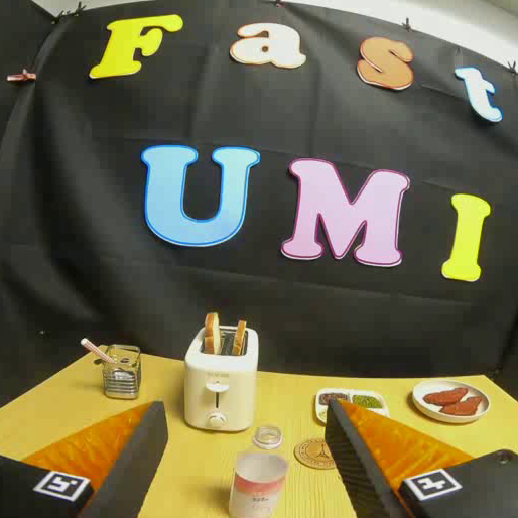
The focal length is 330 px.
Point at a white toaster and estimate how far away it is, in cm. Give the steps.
Position in the image: (221, 379)
Opposite edges: (185, 377), (255, 380)
Apparent span = √((255 - 185)² + (380 - 377)²) = 70 px
Physical span ≈ 11.3 cm
Distance = focal length × physical span / apparent span = 330 × 11.3 / 70 = 53.3 cm
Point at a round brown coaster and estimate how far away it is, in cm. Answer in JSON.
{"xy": [315, 452], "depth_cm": 47.6}
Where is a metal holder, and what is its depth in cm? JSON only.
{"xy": [123, 370], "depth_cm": 58.2}
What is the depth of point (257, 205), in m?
0.840
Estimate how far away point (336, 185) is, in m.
0.844
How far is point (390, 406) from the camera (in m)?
0.644
